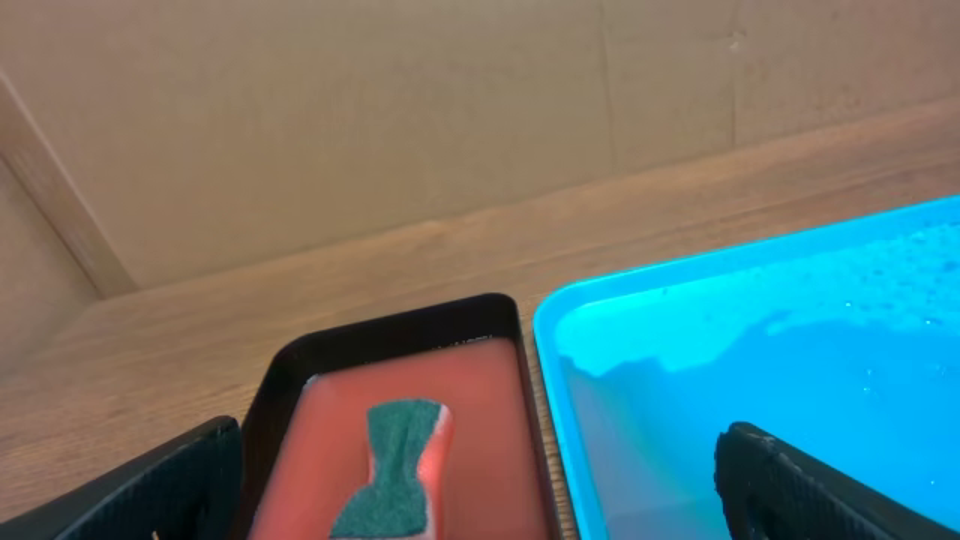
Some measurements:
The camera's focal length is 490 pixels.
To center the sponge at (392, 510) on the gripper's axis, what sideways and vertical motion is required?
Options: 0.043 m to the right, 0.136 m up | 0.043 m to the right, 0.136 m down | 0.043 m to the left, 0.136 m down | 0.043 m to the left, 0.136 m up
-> 0.043 m to the left, 0.136 m down
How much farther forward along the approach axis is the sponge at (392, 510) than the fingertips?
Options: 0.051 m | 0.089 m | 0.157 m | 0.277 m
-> 0.089 m
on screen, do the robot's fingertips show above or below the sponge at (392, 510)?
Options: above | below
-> above
